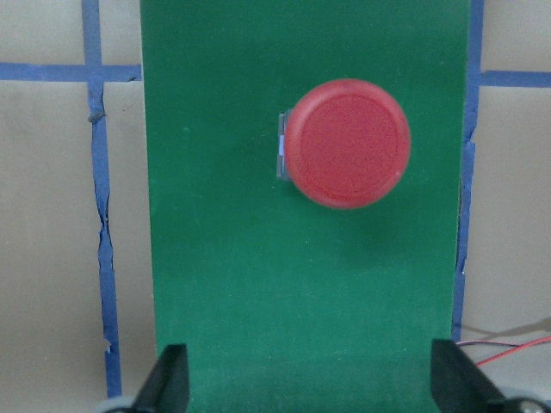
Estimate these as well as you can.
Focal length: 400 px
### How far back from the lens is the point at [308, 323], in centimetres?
Approximately 19.9 cm.

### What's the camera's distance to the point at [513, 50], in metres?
It's 0.255 m away.

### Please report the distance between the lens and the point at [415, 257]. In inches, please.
Close to 7.8 in.

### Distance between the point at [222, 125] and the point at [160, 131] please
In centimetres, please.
Approximately 2.8 cm.

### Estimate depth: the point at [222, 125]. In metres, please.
Depth: 0.183 m.

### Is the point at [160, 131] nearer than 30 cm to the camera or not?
yes

